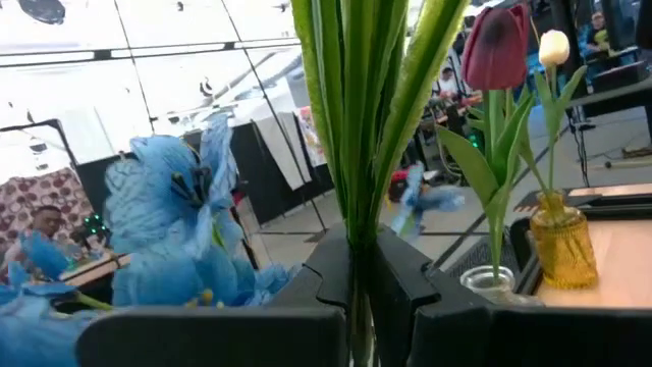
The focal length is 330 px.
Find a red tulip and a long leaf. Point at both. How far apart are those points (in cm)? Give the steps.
Red tulip: at (494, 69), depth ≈ 18.8 cm
Long leaf: at (467, 156), depth ≈ 22.1 cm
Offset in the image plane ≈ 4.7 cm
Depth offset = 22.1 − 18.8 = 3.3 cm
Distance = √(offset in the image plane² + depth offset²) = √(4.7² + 3.3²) = 5.7 cm
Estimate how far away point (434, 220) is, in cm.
326.4
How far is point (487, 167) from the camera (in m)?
0.23
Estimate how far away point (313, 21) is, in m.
0.08
